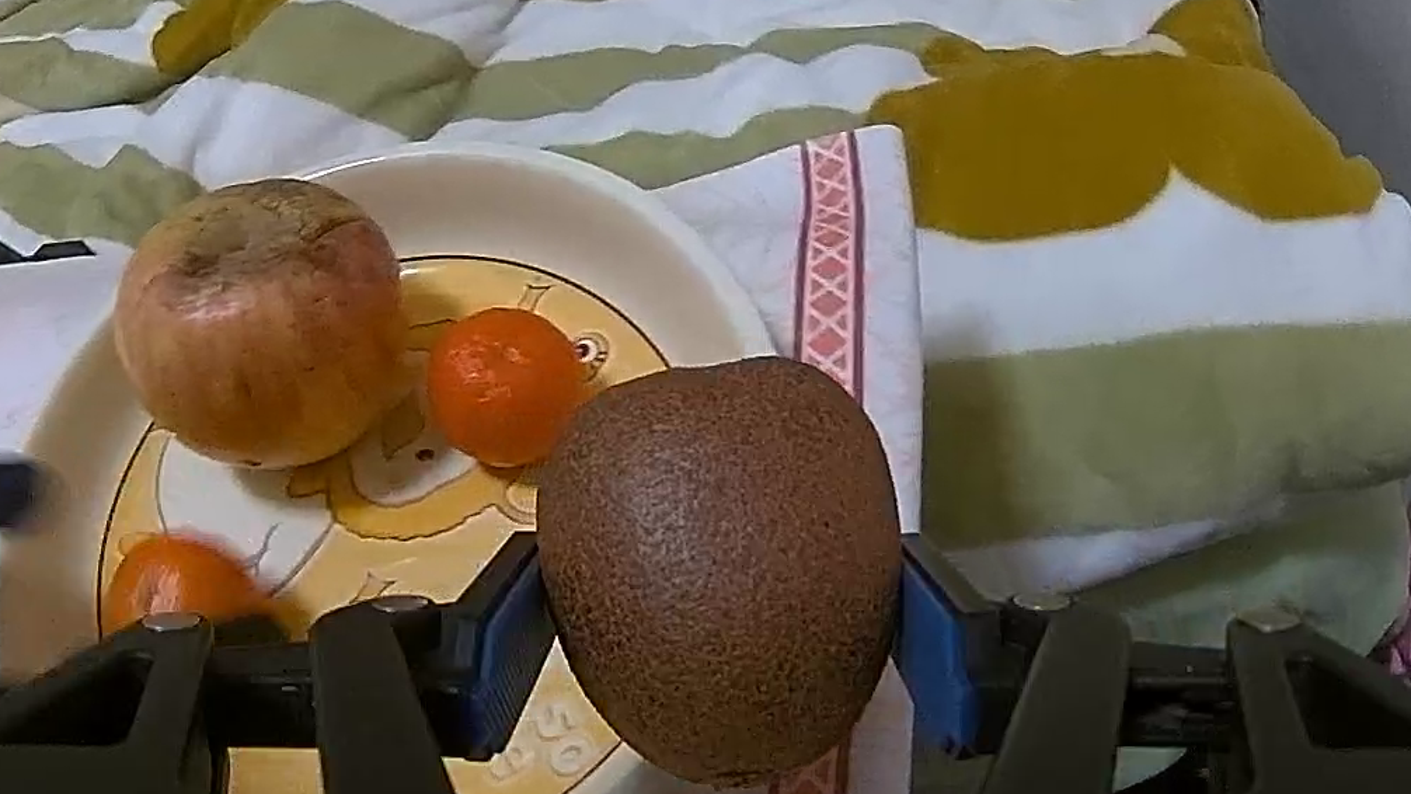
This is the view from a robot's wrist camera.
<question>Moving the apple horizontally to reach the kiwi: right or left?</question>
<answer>right</answer>
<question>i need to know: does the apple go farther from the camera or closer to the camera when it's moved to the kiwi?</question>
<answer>closer</answer>
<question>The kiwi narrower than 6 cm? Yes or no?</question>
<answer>yes</answer>
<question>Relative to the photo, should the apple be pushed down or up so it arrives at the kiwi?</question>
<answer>down</answer>
